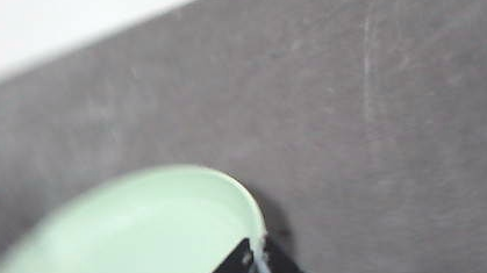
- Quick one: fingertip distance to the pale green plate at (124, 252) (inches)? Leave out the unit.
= 9.4
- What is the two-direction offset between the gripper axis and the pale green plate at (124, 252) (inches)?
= 3.5 to the left; 4.7 down
